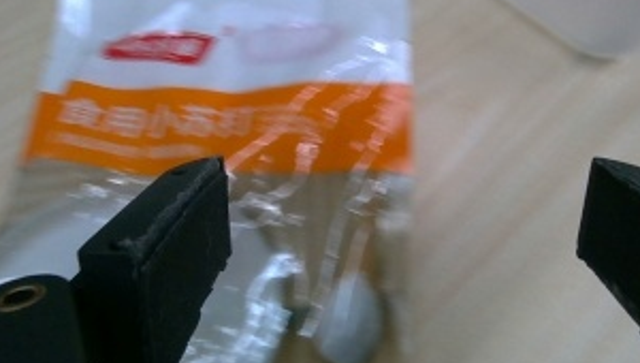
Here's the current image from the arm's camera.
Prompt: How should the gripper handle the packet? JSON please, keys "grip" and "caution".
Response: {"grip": "pinch gently with light force", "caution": "thin flexible plastic can crumple, slip or tear"}

Prompt: Checking: how far is the spot at (312, 349) from my camera right now? Reply in plain English.
Response: The spot at (312, 349) has a depth from the camera of 145 mm.

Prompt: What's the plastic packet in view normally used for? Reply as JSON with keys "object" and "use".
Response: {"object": "plastic packet", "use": "holding and storing a product, keeping it clean and dry"}

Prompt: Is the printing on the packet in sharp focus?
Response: No, it's blurry

